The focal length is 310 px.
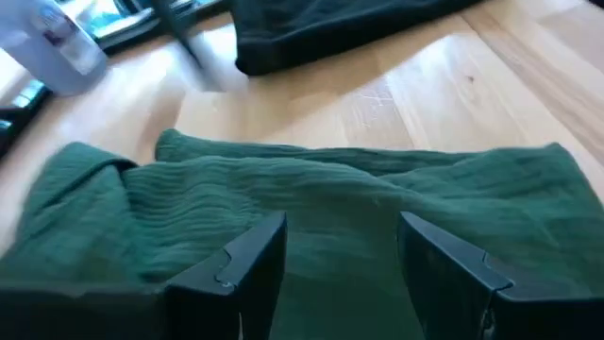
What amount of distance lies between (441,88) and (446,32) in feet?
0.277

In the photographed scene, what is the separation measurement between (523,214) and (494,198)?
0.017 m

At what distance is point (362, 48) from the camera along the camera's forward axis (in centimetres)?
32.5

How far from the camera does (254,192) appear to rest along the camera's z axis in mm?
212

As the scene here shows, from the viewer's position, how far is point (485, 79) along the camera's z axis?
244 millimetres

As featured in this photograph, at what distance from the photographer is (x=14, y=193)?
0.372m

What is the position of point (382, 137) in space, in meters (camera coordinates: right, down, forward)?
(0.061, -0.028, 0.240)

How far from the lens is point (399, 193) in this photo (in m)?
0.178

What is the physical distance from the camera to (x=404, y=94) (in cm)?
26.2

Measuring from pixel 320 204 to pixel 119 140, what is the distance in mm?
305

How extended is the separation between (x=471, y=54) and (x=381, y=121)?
0.105 m

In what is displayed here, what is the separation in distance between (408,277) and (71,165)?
25.1 cm

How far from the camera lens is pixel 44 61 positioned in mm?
464

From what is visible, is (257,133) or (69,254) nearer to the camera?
(69,254)

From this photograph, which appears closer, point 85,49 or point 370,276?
point 370,276

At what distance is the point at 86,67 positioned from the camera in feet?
1.630

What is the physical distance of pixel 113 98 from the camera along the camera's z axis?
0.454m

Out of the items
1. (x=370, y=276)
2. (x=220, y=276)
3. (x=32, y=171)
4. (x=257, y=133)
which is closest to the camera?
(x=220, y=276)

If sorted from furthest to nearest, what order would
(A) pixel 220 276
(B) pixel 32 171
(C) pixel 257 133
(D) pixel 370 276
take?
(B) pixel 32 171, (C) pixel 257 133, (D) pixel 370 276, (A) pixel 220 276

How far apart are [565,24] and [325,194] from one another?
0.256m

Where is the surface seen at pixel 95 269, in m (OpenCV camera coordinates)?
(-0.121, 0.056, 0.176)

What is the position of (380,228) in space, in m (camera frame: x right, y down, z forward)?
(0.043, 0.031, 0.174)

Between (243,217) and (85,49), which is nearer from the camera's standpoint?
(243,217)
